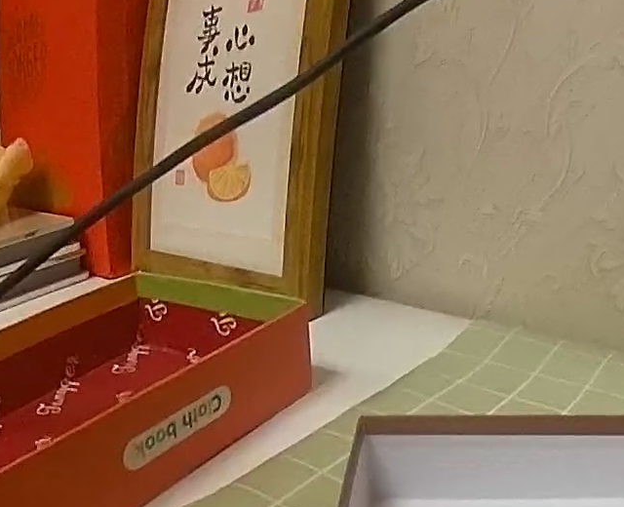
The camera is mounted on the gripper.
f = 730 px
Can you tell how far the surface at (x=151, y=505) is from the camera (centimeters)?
Around 35.2 centimeters.

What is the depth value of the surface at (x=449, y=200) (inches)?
Roughly 22.9 inches.

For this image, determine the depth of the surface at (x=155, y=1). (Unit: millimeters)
Maybe 710 millimeters.

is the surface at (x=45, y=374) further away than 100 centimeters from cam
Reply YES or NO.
NO

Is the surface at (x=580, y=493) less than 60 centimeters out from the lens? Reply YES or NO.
YES

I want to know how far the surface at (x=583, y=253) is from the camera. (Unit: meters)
Estimated at 0.513 meters.

